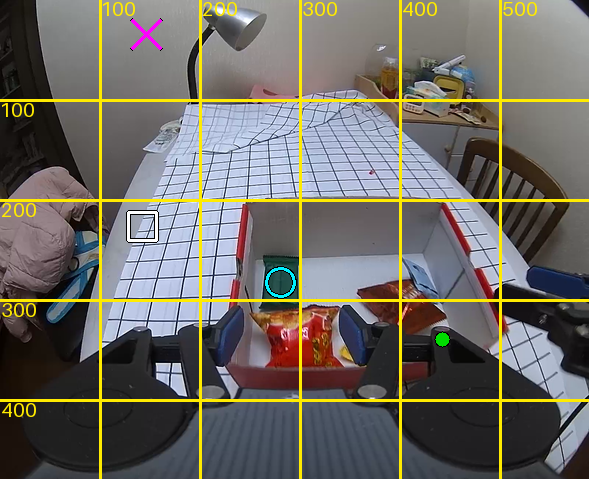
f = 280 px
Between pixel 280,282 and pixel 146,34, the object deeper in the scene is pixel 146,34.
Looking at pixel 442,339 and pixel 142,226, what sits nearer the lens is pixel 442,339.
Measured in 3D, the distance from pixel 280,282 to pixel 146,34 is 100.2 centimeters.
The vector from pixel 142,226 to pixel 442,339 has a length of 53.9 centimeters.
